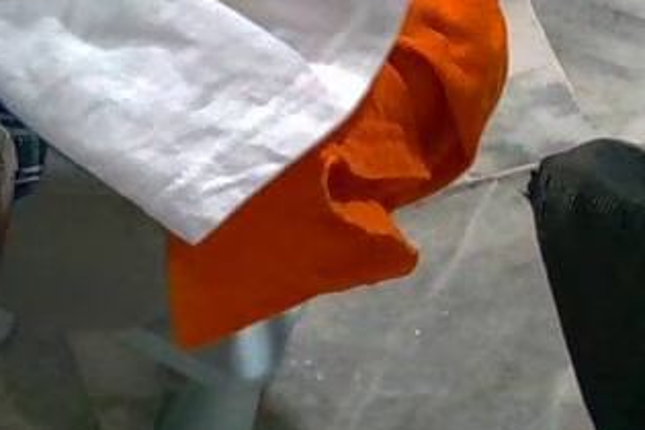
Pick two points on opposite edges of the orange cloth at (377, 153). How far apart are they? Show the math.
Real size ≈ 16.3 cm
Endpoints: (218, 338), (501, 12)
Size in the image = √((501 - 218)² + (338 - 12)²) = 432 px
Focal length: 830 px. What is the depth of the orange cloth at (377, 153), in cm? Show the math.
Distance = focal length · real size / size in the image = 830 · 16.3 / 432 = 31.3 cm
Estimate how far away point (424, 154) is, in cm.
31.7
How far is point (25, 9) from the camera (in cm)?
25.4
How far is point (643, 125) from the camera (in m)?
1.061
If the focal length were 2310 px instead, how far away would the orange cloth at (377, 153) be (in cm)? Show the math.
Distance = focal length · real size / size in the image = 2310 · 16.3 / 432 = 87.2 cm
